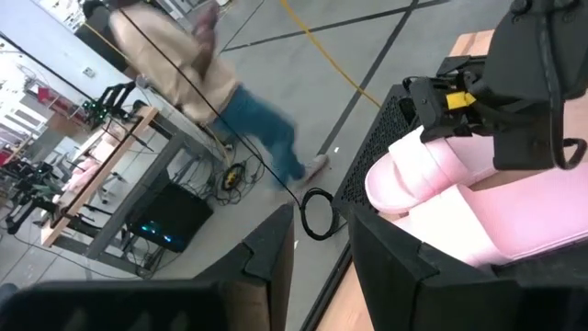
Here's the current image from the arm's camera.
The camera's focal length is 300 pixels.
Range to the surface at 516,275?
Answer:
About 29.9 cm from the camera.
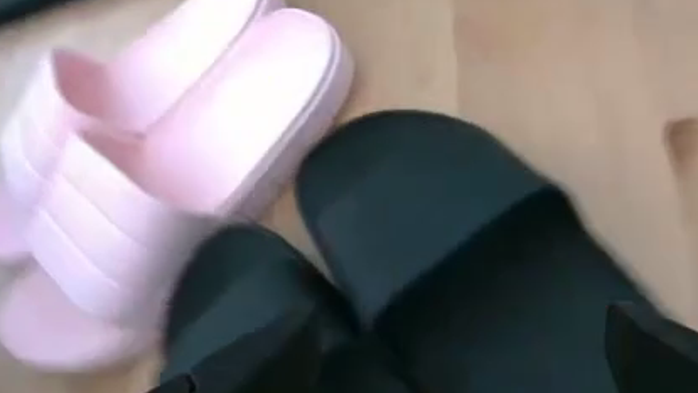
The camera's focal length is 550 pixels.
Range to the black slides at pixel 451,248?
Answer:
About 18.8 cm from the camera.
